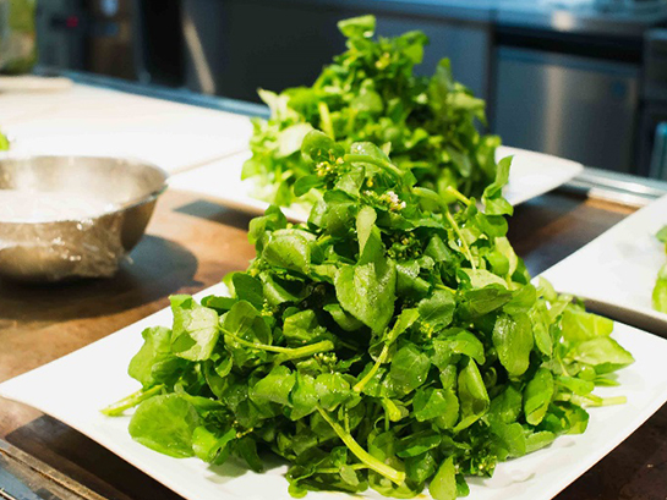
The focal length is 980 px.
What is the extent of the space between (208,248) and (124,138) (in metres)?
0.49

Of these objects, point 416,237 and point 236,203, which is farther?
point 236,203

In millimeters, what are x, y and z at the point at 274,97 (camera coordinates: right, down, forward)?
(-76, -199, 1266)

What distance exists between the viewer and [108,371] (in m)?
0.83

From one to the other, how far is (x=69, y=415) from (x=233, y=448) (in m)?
0.14

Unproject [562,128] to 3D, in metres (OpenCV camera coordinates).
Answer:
(0.73, -0.39, 3.08)

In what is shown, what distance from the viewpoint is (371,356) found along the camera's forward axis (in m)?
0.67

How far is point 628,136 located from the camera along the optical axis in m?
2.95

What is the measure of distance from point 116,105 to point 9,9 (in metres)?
0.47

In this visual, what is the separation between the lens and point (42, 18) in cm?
454

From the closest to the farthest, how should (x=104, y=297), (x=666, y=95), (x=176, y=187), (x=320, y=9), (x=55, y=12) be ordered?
(x=104, y=297) → (x=176, y=187) → (x=666, y=95) → (x=320, y=9) → (x=55, y=12)

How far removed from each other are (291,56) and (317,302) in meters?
3.17

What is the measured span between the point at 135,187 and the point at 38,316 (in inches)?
8.9

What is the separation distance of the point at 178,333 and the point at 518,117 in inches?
104

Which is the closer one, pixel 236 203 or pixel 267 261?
pixel 267 261

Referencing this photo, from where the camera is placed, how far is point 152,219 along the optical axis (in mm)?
1311

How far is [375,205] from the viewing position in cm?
69

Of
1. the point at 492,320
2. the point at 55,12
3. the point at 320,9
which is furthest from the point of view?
the point at 55,12

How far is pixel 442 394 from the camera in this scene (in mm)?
653

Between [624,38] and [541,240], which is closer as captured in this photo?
[541,240]

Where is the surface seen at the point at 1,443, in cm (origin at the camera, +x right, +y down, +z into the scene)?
(-26, 15, 79)

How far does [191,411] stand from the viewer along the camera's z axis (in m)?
0.72

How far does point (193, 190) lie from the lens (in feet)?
4.30
